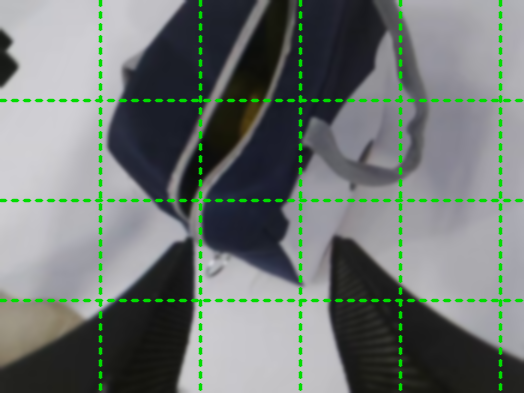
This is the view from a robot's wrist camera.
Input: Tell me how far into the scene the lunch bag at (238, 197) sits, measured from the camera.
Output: around 215 mm
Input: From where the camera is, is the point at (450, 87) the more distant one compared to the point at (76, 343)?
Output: yes
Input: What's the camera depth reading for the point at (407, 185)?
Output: around 412 mm
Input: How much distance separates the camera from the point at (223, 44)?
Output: around 247 mm
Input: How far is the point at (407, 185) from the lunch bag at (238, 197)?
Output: around 255 mm
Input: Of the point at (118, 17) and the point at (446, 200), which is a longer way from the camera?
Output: the point at (118, 17)
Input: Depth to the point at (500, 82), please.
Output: around 436 mm
